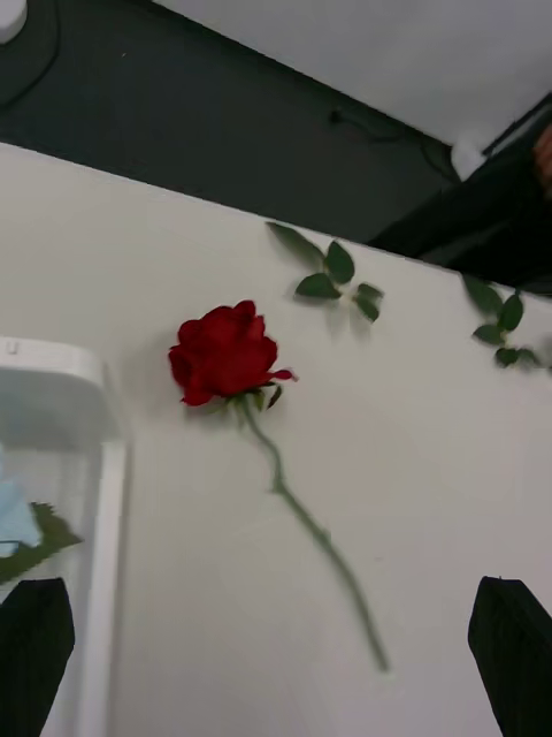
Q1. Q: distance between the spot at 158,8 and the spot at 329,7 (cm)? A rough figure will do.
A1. 62

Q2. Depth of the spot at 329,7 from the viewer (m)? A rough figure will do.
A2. 1.61

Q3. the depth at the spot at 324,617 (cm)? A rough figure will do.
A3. 34

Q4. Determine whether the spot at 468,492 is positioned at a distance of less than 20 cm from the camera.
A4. Nope

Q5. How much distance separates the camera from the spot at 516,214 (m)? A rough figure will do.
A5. 0.92

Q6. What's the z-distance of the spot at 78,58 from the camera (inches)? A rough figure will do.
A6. 54

